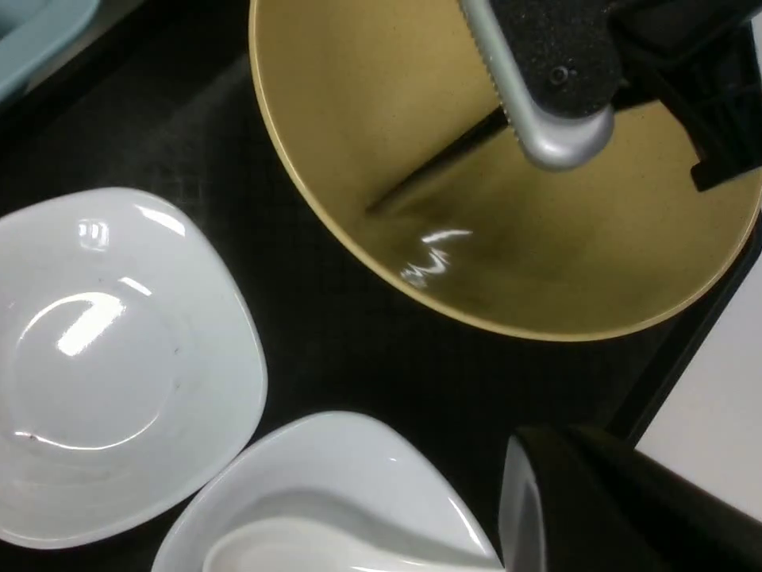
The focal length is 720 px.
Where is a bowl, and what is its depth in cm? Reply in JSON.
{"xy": [565, 257], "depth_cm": 31.8}
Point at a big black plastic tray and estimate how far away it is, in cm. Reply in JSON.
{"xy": [142, 120], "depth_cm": 32.9}
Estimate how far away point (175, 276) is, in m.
0.293
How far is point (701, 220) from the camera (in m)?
0.297
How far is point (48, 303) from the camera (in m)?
0.290
